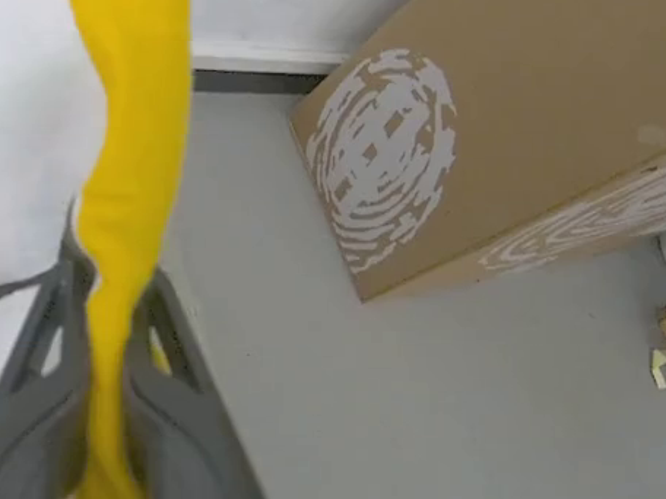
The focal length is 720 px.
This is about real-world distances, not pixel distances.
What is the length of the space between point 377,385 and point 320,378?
66 millimetres

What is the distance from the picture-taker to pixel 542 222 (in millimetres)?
685

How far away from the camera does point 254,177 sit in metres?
0.812

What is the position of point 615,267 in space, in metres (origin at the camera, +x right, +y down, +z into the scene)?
(0.354, 0.020, 1.091)

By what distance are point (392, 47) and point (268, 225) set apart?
0.221 meters

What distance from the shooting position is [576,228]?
764 mm

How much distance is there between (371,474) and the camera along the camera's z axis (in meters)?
0.743

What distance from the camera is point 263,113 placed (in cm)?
85.6

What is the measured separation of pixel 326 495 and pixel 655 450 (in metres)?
0.455

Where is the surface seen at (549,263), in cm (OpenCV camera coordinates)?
(25.7, 1.5, 101.8)

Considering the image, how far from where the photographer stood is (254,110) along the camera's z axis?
0.852 metres

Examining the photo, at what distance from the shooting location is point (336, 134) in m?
0.817

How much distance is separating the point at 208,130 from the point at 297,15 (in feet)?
0.510

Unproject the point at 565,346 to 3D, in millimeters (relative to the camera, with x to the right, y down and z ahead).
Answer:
(260, 111, 972)

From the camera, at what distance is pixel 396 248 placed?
2.549 ft

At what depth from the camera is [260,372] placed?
717mm

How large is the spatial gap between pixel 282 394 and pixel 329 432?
0.187 feet
